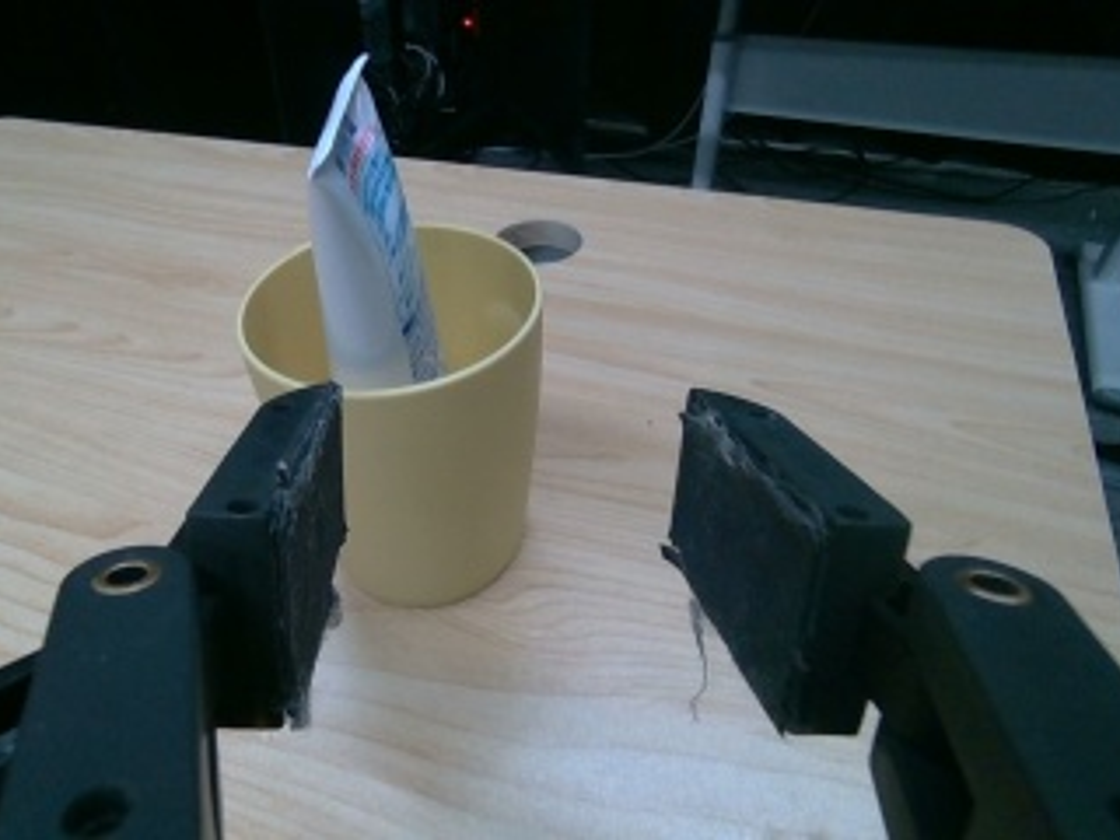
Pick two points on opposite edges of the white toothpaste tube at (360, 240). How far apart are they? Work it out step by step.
Actual size ≈ 6.6 cm
Edges: (331, 107), (393, 387)
Size in pixels = sqrt((393 - 331)^2 + (387 - 107)^2) = 287 px
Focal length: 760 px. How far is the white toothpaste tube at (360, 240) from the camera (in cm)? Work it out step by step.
Depth = focal length * actual size / size in pixels = 760 * 6.6 / 287 = 17.5 cm
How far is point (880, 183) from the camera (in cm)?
170.1
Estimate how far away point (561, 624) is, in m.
0.245
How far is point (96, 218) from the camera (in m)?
0.501
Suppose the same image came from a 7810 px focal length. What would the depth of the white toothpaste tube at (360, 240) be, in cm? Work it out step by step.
Depth = focal length * actual size / size in pixels = 7810 * 6.6 / 287 = 179.6 cm
